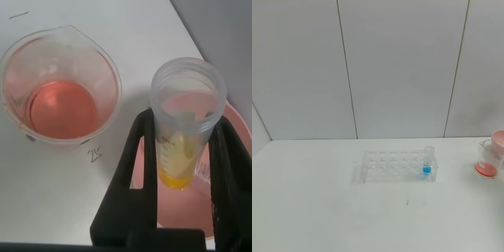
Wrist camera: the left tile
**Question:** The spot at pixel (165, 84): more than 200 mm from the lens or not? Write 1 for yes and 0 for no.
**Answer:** 0

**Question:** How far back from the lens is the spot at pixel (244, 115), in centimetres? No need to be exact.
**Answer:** 32 cm

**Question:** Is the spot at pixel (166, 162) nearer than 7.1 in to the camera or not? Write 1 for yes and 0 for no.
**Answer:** 1

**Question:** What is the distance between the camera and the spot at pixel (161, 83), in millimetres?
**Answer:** 108 mm

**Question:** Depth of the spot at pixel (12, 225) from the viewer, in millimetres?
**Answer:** 236 mm

